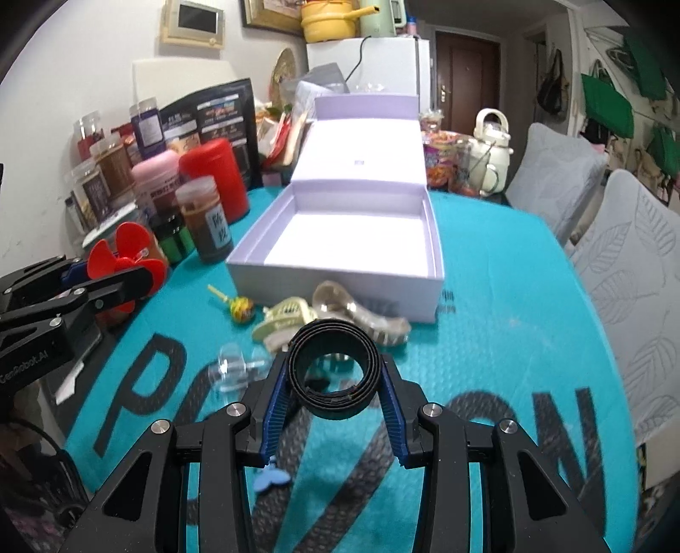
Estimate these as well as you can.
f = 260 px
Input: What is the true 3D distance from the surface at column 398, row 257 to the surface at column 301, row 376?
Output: Looks like 25.1 cm.
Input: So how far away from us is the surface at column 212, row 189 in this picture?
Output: About 30.0 cm.
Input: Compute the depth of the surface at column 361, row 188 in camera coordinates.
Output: The camera is 39.0 cm from the surface at column 361, row 188.
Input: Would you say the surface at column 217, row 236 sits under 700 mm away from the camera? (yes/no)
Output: Yes
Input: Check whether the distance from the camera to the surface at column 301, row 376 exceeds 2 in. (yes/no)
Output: Yes
